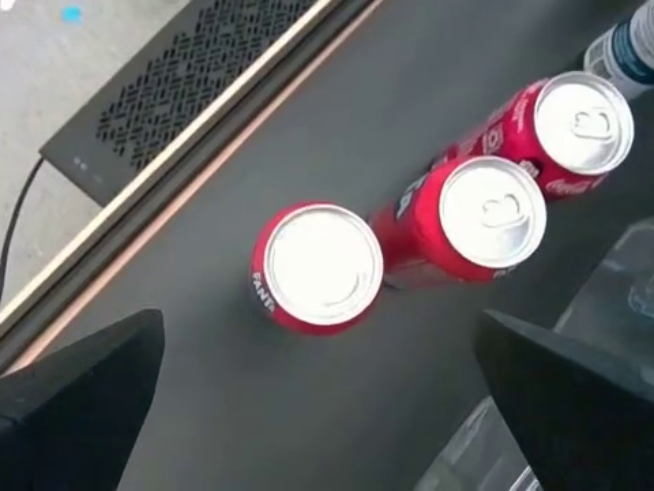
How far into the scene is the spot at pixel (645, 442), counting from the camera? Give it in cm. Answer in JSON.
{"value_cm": 6.9}

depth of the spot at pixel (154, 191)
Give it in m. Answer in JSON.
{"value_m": 0.295}

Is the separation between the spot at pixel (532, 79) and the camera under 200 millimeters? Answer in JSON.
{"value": false}

